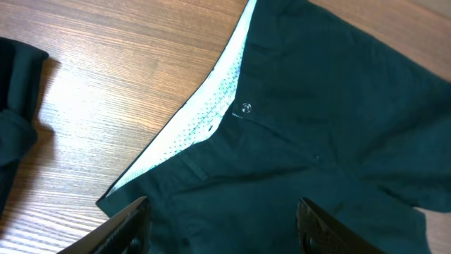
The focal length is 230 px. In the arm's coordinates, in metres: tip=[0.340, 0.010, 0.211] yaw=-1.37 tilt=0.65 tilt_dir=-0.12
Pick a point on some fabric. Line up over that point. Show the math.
Fabric: pixel (22, 58)
Spot straight below the gripper: (186, 177)
Gap right in the picture ~ -0.195 m
Gap up in the picture ~ 0.137 m
Picture right, in the arm's axes = (cos(yaw), sin(yaw)) = (cos(-1.37), sin(-1.37)) = (0.199, -0.980)
Picture up, in the arm's axes = (-sin(yaw), cos(yaw)) = (0.980, 0.199)
Move = gap right * picture right + gap up * picture up = -0.195 * (0.199, -0.980) + 0.137 * (0.980, 0.199) = (0.095, 0.218) m
Goal = tip + move = (0.340, 0.010) + (0.095, 0.218) = (0.435, 0.228) m
Distance to move = sqrt(0.095**2 + 0.218**2) = 0.238 m
Lined up to begin with (within 0.02 m)? 0.238 >= 0.02, so no
